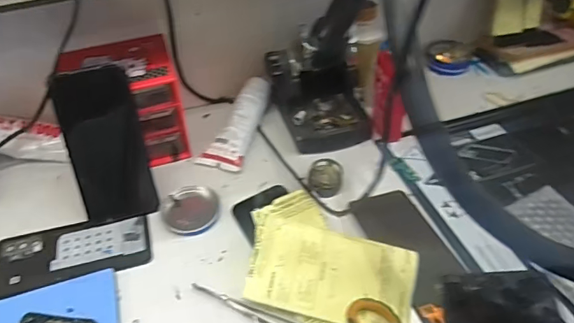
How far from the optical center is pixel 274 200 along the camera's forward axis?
49.0 centimetres

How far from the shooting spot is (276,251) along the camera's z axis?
0.430 m

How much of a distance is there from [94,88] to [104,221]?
14.2 centimetres

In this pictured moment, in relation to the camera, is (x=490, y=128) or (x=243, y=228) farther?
(x=490, y=128)

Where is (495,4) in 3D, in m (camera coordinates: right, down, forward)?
(0.293, -0.223, 0.663)

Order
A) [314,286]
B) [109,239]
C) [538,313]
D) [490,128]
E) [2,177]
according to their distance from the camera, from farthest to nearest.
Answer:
[490,128], [2,177], [109,239], [314,286], [538,313]

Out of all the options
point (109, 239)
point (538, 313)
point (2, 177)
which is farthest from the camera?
point (2, 177)

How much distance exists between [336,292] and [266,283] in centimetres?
6.2

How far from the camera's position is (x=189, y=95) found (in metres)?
0.603

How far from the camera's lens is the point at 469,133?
0.586 meters

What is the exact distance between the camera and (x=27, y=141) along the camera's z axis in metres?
0.529

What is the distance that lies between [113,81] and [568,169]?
1.689 ft

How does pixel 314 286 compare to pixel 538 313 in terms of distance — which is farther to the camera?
pixel 314 286

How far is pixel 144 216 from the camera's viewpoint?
0.491m

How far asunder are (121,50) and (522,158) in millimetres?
487

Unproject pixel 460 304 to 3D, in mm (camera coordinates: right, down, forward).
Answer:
(123, 102, 343)

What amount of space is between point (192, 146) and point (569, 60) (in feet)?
1.887

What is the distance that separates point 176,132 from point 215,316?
218 millimetres

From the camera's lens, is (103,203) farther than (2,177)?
No

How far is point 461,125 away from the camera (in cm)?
60.4

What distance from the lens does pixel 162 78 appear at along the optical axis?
1.572 ft

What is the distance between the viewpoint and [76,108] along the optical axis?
0.447m

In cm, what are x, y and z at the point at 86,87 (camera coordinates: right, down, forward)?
(-20.3, -7.5, 44.6)
